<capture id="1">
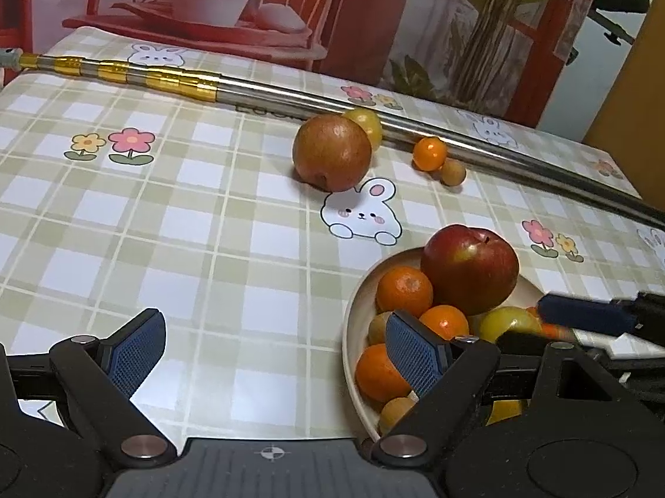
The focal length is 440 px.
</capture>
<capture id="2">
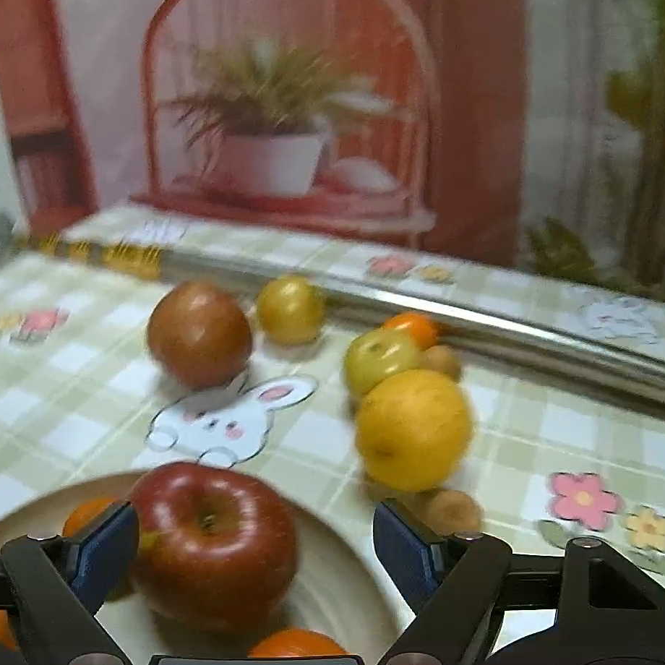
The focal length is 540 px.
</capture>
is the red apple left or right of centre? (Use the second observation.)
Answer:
left
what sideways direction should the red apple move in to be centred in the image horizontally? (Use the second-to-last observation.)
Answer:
left
